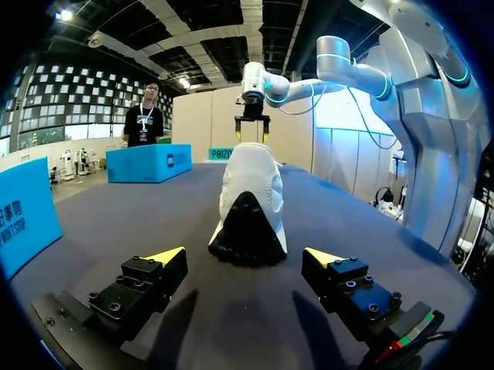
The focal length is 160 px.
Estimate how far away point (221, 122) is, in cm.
241.8
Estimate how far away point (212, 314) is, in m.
0.099
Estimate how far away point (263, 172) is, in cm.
15.8
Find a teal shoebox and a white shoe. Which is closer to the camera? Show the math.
Teal shoebox: pixel (158, 162), depth ≈ 51.8 cm
White shoe: pixel (249, 238), depth ≈ 16.3 cm
Comparison: 16.3 < 51.8
Closer: white shoe
